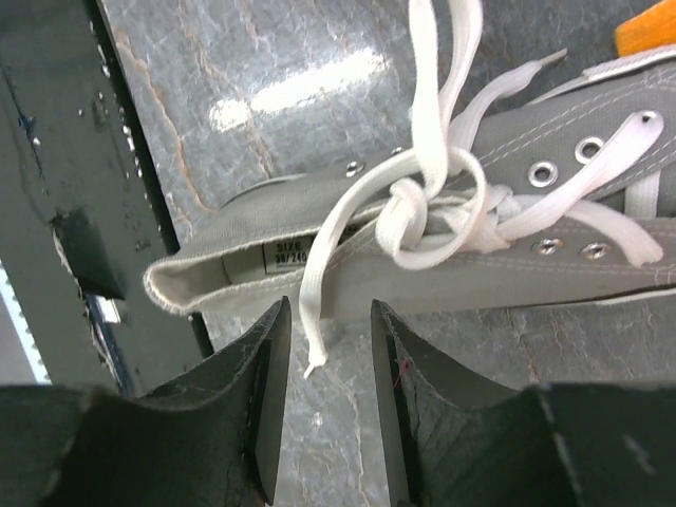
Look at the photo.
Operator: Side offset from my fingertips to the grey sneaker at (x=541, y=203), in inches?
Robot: It comes to 2.5 inches right.
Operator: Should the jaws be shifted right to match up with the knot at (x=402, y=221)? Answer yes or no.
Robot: Yes.
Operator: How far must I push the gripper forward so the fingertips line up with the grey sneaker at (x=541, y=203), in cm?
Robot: 1.0 centimeters more.
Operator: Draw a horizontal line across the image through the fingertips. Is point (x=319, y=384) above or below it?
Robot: Point (x=319, y=384) appears below the fingertips in the image.
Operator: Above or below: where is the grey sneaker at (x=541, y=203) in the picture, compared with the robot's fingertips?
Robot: The grey sneaker at (x=541, y=203) appears above the robot's fingertips in the picture.
